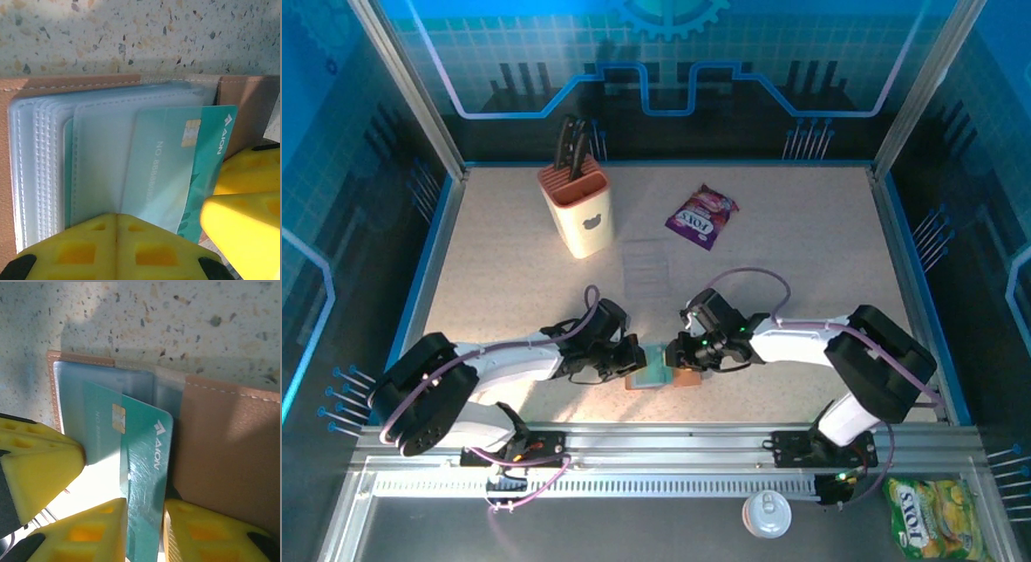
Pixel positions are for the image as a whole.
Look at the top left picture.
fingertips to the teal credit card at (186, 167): 0.038 m.
